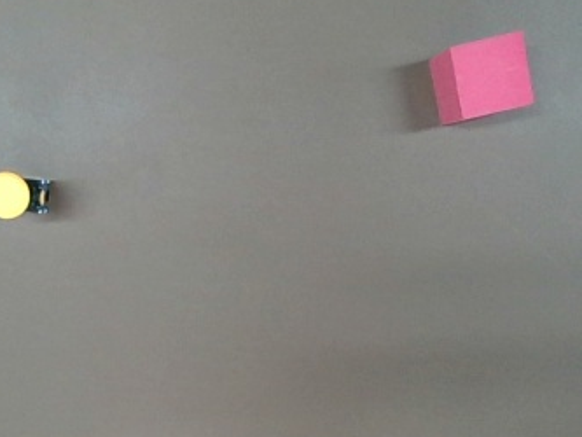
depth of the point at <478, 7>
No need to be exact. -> ~0.64 metres
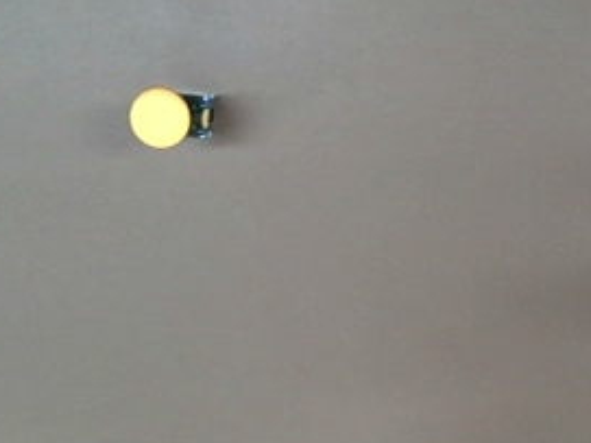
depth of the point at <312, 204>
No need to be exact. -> ~0.65 metres
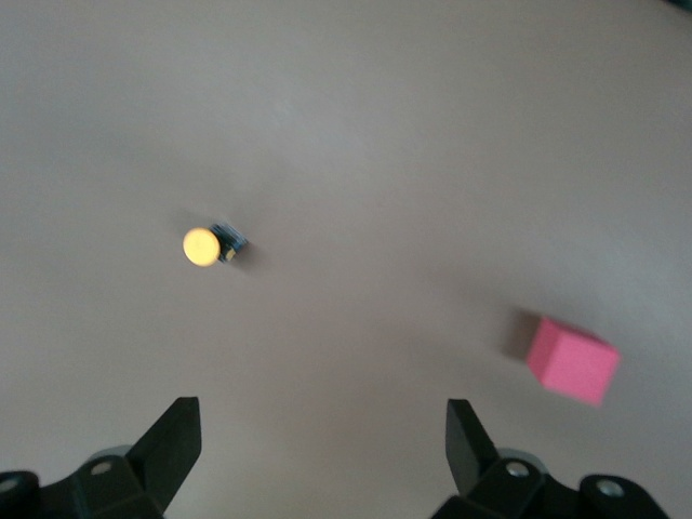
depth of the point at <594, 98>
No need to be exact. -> ~0.43 metres
